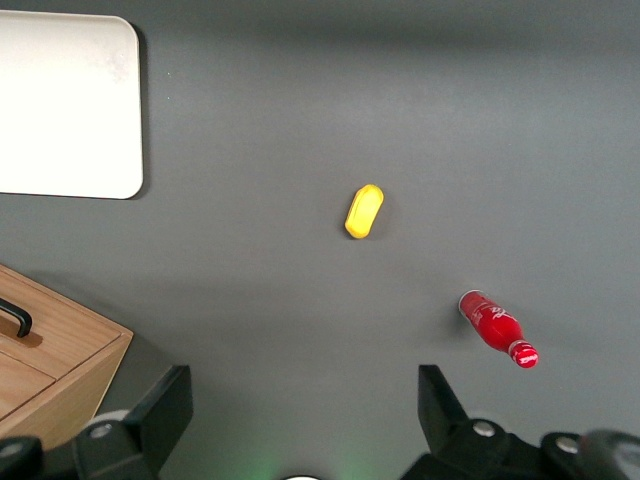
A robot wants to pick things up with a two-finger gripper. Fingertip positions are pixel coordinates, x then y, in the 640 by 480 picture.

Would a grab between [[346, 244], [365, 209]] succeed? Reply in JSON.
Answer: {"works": false, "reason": "finger_hits_object"}

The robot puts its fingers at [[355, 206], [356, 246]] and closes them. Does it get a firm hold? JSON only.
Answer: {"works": false, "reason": "finger_hits_object"}

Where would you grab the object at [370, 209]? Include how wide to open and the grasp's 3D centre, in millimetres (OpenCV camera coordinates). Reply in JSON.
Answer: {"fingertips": [[345, 202], [379, 217]], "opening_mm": 58, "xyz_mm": [58, -47, 595]}

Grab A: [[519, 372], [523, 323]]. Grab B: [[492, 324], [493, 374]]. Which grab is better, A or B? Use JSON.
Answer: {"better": "A", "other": "slips"}

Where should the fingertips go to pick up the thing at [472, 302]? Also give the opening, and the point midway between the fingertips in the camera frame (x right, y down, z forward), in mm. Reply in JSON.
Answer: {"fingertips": [[499, 358], [528, 331]], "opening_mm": 48, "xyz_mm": [236, 131, 478]}

